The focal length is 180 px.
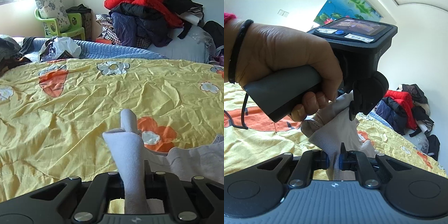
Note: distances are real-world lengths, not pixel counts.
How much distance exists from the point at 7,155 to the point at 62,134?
0.346 ft

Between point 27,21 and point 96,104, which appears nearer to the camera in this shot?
point 96,104

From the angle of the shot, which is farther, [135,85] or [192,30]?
[192,30]

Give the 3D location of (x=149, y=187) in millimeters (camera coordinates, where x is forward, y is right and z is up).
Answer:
(90, 20, -41)

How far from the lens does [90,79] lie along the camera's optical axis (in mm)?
466

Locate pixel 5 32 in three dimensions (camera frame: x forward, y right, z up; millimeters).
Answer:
(1611, -1243, 902)

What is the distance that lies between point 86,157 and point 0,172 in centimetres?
14.5

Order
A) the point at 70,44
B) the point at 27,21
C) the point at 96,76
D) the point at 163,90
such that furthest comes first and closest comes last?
the point at 27,21 > the point at 70,44 > the point at 96,76 > the point at 163,90

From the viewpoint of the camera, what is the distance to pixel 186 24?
1341 mm

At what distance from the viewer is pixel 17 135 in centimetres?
29.3

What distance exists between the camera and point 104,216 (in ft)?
0.195

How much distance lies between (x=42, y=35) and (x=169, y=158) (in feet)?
6.702

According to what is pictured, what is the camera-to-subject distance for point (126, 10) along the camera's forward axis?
1243 mm

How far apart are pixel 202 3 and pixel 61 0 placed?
157.8 centimetres

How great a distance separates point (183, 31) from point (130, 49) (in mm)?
990

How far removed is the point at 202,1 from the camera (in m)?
1.411

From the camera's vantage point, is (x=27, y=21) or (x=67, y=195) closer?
(x=67, y=195)

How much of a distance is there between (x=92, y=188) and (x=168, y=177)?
0.041 meters

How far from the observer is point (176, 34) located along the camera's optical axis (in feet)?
4.453

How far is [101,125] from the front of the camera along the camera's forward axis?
309 millimetres

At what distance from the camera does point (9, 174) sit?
225 millimetres

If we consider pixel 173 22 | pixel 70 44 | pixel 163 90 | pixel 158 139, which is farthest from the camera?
pixel 173 22

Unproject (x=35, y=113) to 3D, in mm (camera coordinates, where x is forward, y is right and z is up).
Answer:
(349, -161, -2)
